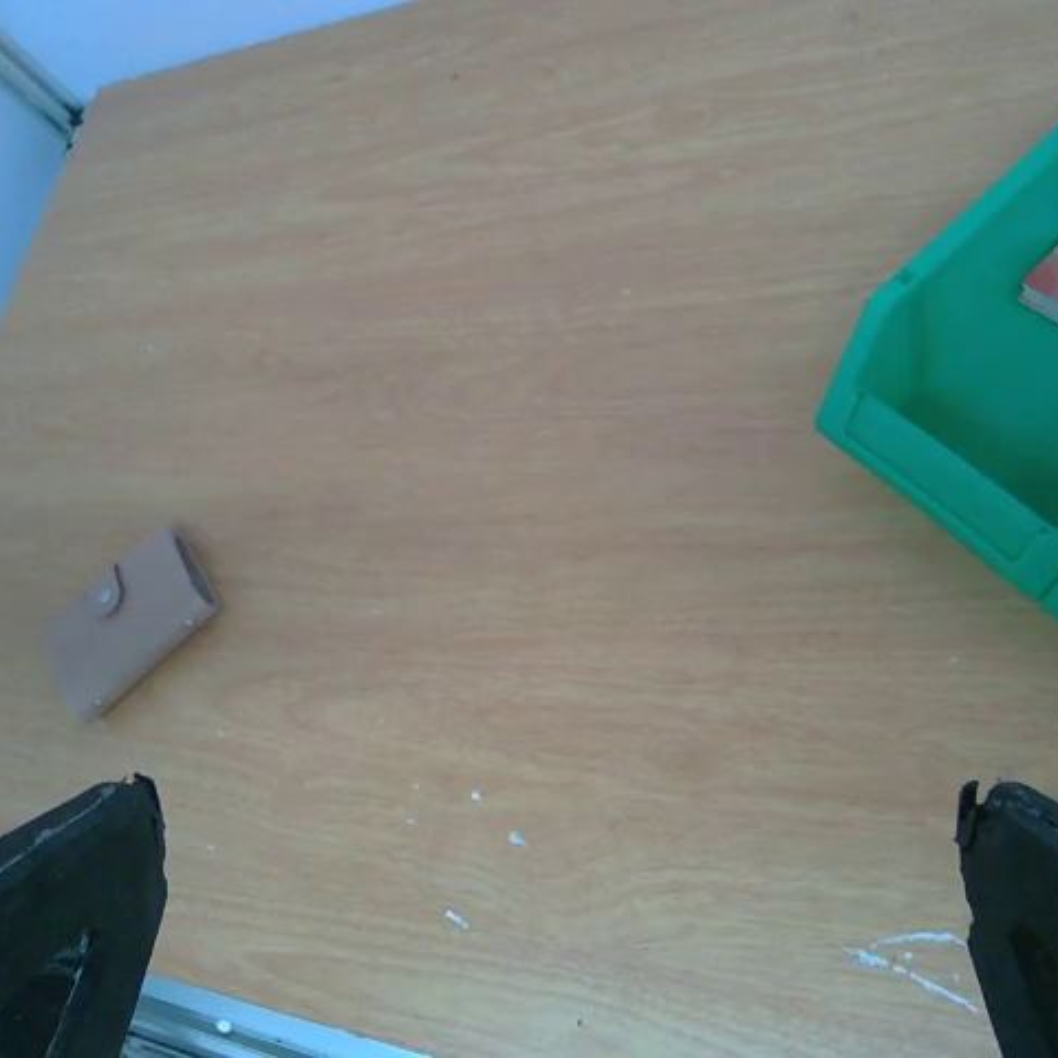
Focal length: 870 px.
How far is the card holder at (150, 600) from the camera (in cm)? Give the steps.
Real span ≈ 11.3 cm
Edges: (59, 681), (195, 562)
Span in the image = √((195 - 59)² + (681 - 562)²) = 181 px
Distance from the camera = focal length · real span / span in the image = 870 · 11.3 / 181 = 54.3 cm
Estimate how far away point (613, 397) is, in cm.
47.2
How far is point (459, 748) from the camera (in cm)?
42.9
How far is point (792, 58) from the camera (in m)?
0.516
